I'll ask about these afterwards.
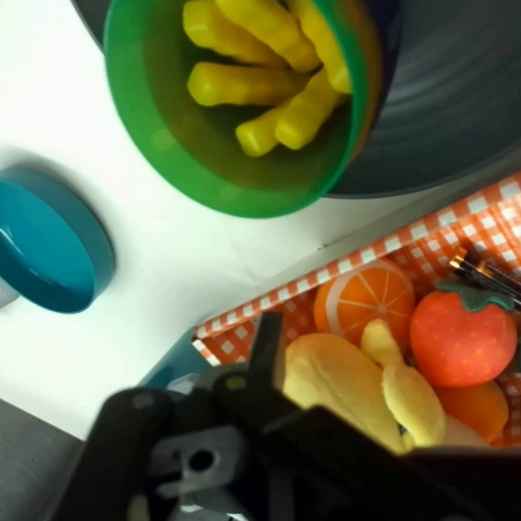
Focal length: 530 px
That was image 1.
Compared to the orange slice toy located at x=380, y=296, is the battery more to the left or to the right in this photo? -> right
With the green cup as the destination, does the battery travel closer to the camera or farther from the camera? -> closer
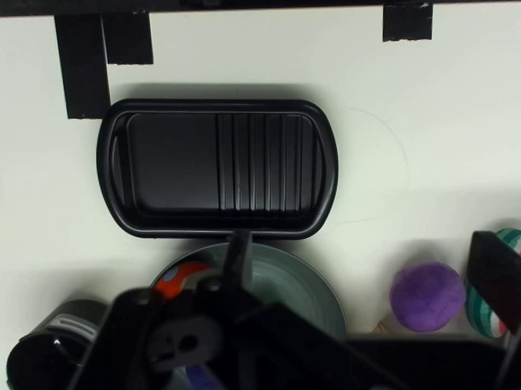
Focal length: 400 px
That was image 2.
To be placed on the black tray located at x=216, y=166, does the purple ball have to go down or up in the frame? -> up
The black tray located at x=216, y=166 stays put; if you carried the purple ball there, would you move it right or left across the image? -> left
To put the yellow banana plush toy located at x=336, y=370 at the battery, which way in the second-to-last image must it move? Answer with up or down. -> up
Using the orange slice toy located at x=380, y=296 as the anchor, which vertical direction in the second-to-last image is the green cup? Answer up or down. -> up
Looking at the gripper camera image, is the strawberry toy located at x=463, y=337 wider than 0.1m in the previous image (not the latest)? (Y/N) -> N
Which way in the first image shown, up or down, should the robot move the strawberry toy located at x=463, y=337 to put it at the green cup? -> up
